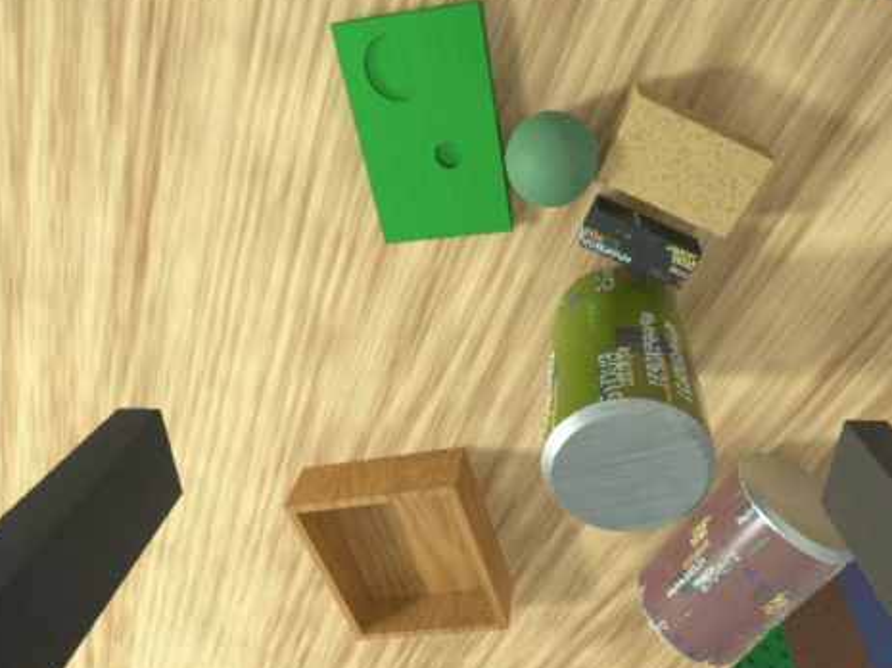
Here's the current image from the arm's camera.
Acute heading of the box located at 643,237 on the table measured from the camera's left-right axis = 20°
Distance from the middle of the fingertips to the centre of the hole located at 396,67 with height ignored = 71 millimeters
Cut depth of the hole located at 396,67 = 3 millimeters
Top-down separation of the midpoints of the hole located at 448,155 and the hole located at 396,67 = 42 millimeters
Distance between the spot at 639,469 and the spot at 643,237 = 113 millimeters
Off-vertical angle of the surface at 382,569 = 90°
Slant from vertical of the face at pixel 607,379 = 0°
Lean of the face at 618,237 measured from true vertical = 90°
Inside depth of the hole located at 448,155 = 5 millimeters
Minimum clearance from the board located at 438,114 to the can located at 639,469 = 41 millimeters
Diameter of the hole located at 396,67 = 27 millimeters
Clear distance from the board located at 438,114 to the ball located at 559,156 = 6 millimeters
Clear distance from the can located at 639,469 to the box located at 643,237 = 4 millimeters
